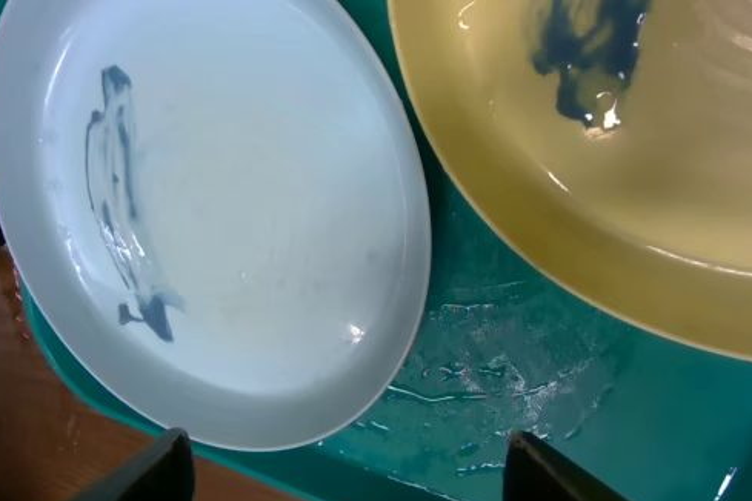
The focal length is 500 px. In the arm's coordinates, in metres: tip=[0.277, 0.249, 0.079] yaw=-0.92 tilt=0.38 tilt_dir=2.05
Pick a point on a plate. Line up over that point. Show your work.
Plate: pixel (202, 155)
Where the gripper would land: (426, 316)
Gap right in the picture ≈ -0.088 m
Gap up in the picture ≈ 0.043 m
Picture right, in the arm's axes = (cos(yaw), sin(yaw)) = (cos(-0.92), sin(-0.92)) = (0.606, -0.796)
Picture up, in the arm's axes = (-sin(yaw), cos(yaw)) = (0.796, 0.606)
Move = gap right * picture right + gap up * picture up = -0.088 * (0.606, -0.796) + 0.043 * (0.796, 0.606) = (-0.019, 0.096) m
New position = tip + move = (0.277, 0.249) + (-0.019, 0.096) = (0.258, 0.345) m
Distance to move = sqrt((-0.019)^2 + 0.096^2) = 0.098 m
Lined up before moving (within 0.02 m)? 0.098 >= 0.02, so no
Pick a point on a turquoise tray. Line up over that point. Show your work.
Turquoise tray: pixel (700, 429)
Where the gripper would land: (426, 316)
Gap right in the picture ≈ 0.082 m
Gap up in the picture ≈ -0.028 m
Picture right, in the arm's axes = (cos(yaw), sin(yaw)) = (cos(-0.92), sin(-0.92)) = (0.606, -0.796)
Picture up, in the arm's axes = (-sin(yaw), cos(yaw)) = (0.796, 0.606)
Move = gap right * picture right + gap up * picture up = 0.082 * (0.606, -0.796) + (-0.028) * (0.796, 0.606) = (0.027, -0.082) m
New position = tip + move = (0.277, 0.249) + (0.027, -0.082) = (0.304, 0.167) m
Distance to move = sqrt(0.027^2 + (-0.082)^2) = 0.086 m
Lined up before moving (within 0.02 m)? 0.086 >= 0.02, so no
